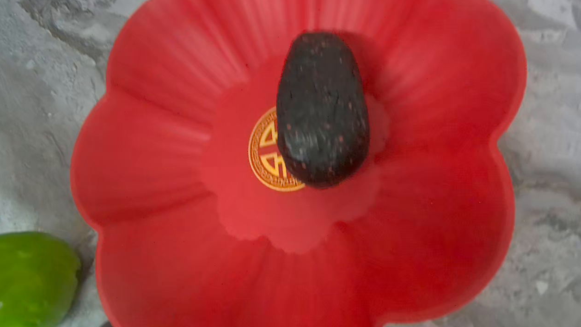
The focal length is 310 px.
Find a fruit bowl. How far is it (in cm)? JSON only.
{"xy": [246, 260], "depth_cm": 19.3}
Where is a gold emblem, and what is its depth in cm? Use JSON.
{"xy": [267, 161], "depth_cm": 21.5}
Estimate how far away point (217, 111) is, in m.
0.23
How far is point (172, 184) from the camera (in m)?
0.21
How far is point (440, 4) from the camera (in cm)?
16.5
